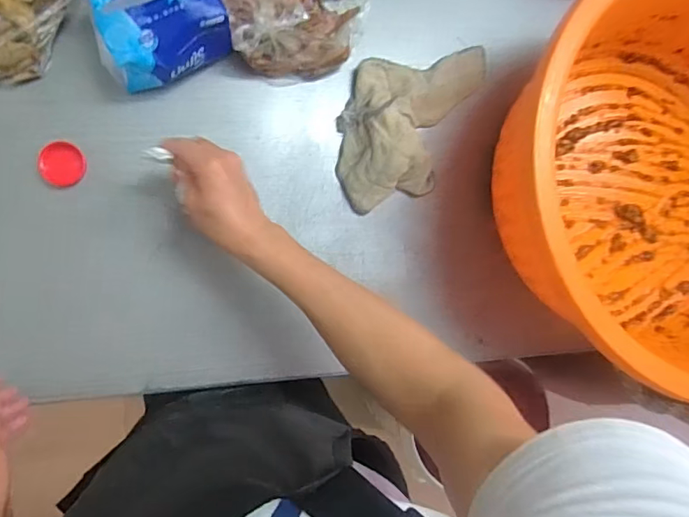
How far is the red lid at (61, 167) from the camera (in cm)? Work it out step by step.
Endpoints: (36, 164), (86, 164)
Real size ≈ 5.1 cm
Size in pixels = 86 - 36 = 50 px
Focal length ≈ 510 px
Distance from the camera = focal length * real size / size in pixels = 510 * 5.1 / 50 = 52.0 cm
